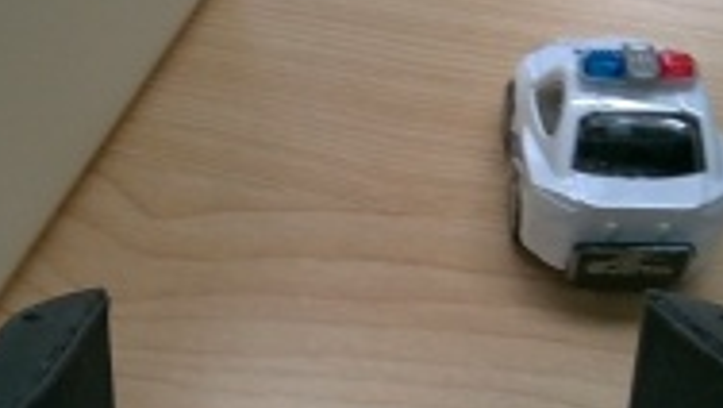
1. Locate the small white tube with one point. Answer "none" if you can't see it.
none
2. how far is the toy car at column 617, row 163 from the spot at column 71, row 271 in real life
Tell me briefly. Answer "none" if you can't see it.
Roughly 11.8 centimeters in a straight line.
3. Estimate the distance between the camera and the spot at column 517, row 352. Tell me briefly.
The spot at column 517, row 352 sits about 16.8 centimeters away.
